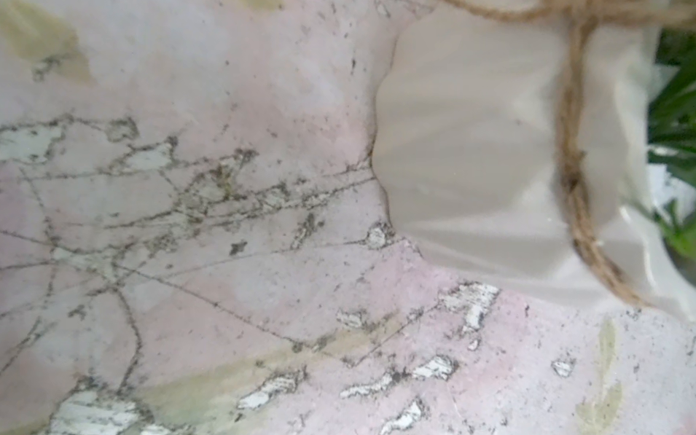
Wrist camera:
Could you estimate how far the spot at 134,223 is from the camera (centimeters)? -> 12.2 centimeters
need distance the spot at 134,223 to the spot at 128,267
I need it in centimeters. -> 1.0 centimeters
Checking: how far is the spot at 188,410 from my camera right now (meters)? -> 0.131 meters
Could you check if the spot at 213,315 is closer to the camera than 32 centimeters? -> yes
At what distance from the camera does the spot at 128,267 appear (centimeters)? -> 12.2 centimeters
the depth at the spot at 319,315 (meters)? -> 0.148 meters
